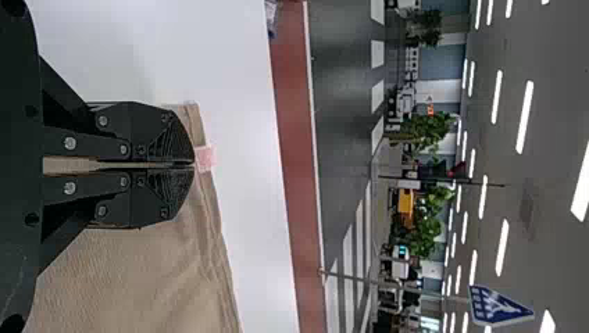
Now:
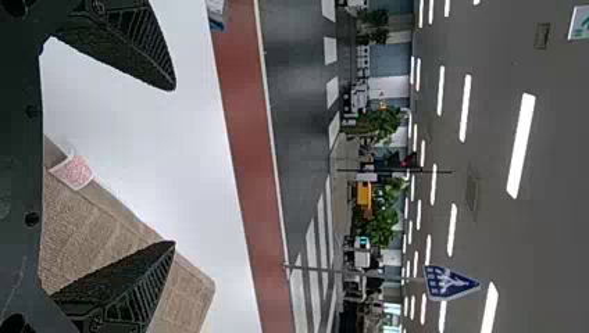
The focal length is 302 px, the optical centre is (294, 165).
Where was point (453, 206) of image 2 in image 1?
[505, 222]
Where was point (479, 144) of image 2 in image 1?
[541, 159]
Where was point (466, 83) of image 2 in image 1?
[527, 91]
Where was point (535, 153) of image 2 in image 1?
out of view
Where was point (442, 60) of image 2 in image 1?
[500, 65]
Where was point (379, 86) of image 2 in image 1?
[428, 90]
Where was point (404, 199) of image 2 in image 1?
[449, 209]
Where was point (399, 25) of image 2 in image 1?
[452, 26]
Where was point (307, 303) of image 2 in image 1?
[341, 310]
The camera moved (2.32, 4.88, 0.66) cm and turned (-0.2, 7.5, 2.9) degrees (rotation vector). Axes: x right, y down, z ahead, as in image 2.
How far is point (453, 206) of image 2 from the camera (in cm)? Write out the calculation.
Match in image 1: (505, 222)
Lens distortion: small
Without the rotation = (505, 222) rotated by (0.2, -7.5, -2.9) degrees = (453, 208)
Parallax in y = 208 - 206 = 2 px, too small to triangulate
Depth ≈ 654.9 cm
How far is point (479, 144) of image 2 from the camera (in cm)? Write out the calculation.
Match in image 1: (541, 159)
Lens distortion: small
Without the rotation = (541, 159) rotated by (0.2, -7.5, -2.9) degrees = (481, 148)
Parallax in y = 148 - 144 = 4 px, too small to triangulate
Depth ≈ 493.2 cm
